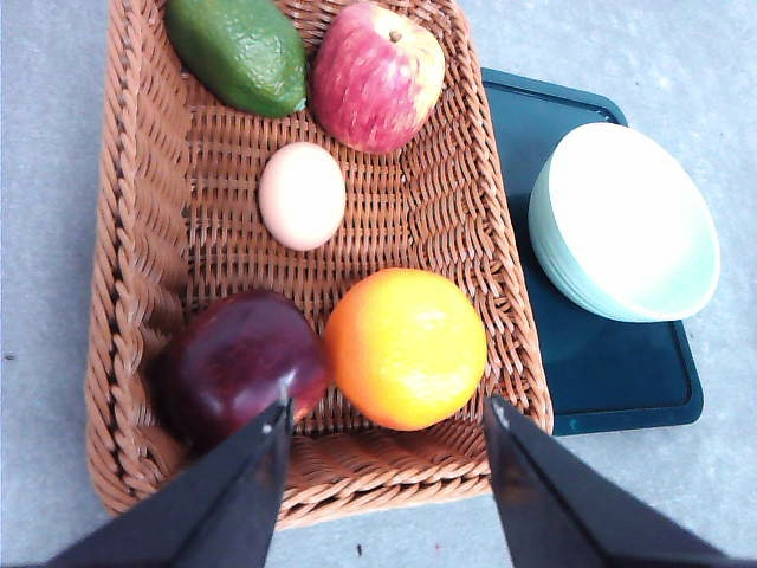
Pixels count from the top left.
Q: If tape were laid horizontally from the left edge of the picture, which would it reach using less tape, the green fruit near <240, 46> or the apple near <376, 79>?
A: The green fruit.
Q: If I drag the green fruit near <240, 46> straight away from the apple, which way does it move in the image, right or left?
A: Left.
